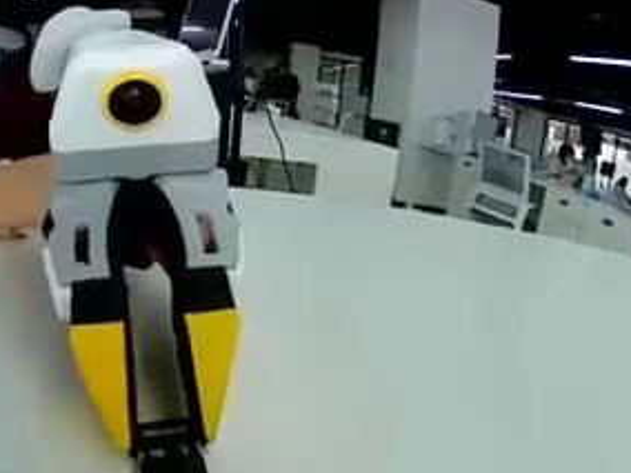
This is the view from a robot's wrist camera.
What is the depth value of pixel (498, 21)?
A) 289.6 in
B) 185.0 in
B) 185.0 in
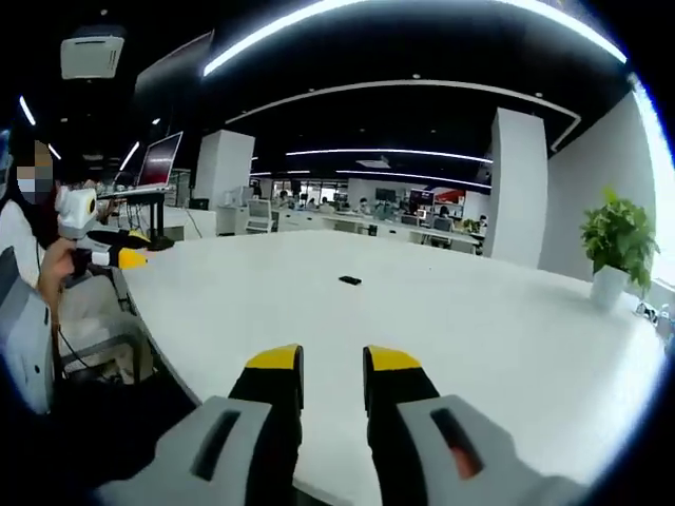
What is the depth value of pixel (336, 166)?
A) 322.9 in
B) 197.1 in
B) 197.1 in
